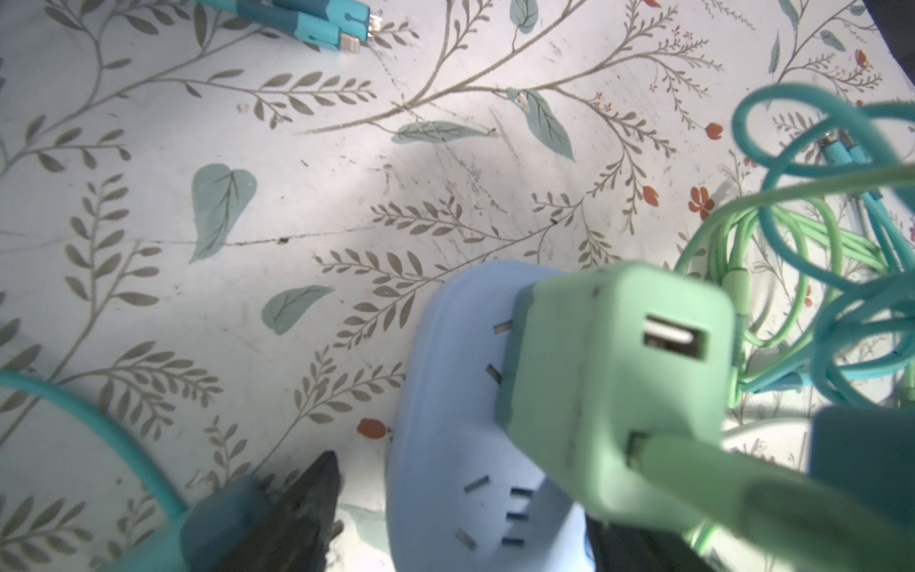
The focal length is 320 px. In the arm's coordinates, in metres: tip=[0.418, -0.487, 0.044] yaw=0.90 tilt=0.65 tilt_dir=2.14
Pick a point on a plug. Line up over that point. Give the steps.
Plug: at (589, 386)
Going straight down, the gripper lands at: (455, 471)
Gap right in the picture ≈ 0.011 m
Gap up in the picture ≈ 0.028 m
Picture right, in the arm's axes = (cos(yaw), sin(yaw)) = (cos(0.90), sin(0.90)) = (0.622, 0.783)
Picture up, in the arm's axes = (-sin(yaw), cos(yaw)) = (-0.783, 0.622)
Move = gap right × picture right + gap up × picture up = 0.011 × (0.622, 0.783) + 0.028 × (-0.783, 0.622) = (-0.015, 0.026) m
Goal = tip + move = (0.418, -0.487) + (-0.015, 0.026) = (0.403, -0.461) m
Length of the move = √((-0.015)² + 0.026²) = 0.030 m
Lined up to begin with (within 0.02 m)? 0.030 ≥ 0.02, so no
